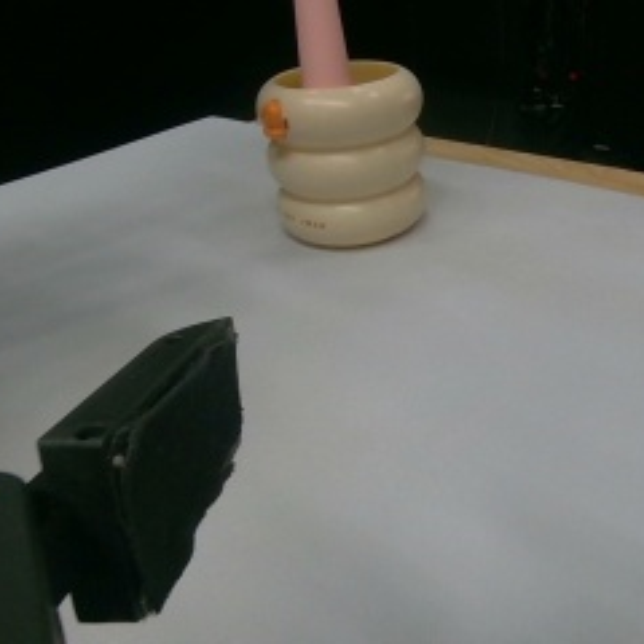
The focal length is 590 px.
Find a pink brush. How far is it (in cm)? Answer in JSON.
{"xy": [326, 73], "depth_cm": 35.1}
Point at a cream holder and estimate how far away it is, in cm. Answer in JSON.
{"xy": [344, 148], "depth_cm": 34.1}
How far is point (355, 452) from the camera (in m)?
0.234
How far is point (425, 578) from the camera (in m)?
0.187
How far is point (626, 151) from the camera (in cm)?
177.5
